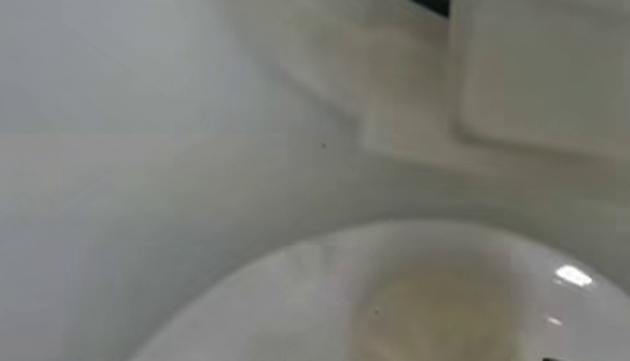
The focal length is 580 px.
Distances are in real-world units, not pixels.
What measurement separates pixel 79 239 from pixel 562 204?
0.738ft

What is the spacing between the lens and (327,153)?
0.902 feet

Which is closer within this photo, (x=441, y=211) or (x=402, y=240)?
(x=402, y=240)

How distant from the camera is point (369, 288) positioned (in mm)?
249

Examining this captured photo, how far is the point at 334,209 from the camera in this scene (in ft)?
0.888

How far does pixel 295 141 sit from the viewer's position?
0.903ft

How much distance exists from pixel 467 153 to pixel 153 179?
0.146 metres

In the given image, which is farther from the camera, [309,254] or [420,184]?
[420,184]

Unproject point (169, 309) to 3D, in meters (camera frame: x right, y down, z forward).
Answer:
(-0.063, 0.058, 0.263)

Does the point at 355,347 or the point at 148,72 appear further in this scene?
the point at 148,72

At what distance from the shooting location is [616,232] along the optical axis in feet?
0.897

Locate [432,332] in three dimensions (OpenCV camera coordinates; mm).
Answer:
(53, 68, 252)

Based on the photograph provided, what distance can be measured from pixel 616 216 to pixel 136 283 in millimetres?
233

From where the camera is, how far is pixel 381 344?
253 millimetres

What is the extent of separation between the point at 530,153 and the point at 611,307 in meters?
0.084

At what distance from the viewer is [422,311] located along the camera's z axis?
0.825 feet

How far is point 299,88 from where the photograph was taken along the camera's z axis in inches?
10.98

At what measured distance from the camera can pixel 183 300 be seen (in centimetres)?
26.4

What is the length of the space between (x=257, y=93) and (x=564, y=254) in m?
0.160

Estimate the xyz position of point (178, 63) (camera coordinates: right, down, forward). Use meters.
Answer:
(-0.060, -0.052, 0.279)
